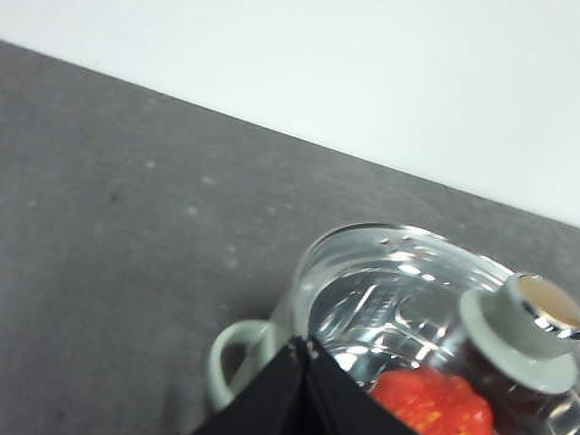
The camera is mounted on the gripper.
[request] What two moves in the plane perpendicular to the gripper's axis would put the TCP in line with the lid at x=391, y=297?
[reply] right by 6.2 cm, down by 9.9 cm
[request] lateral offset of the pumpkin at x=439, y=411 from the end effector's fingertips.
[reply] right by 7.7 cm
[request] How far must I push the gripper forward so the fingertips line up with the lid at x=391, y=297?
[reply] 23.3 cm
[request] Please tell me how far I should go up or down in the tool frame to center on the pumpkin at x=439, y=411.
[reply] down by 12.6 cm
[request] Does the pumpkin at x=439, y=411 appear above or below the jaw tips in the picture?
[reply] below
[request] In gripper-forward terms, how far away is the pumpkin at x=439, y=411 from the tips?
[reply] 14.4 cm
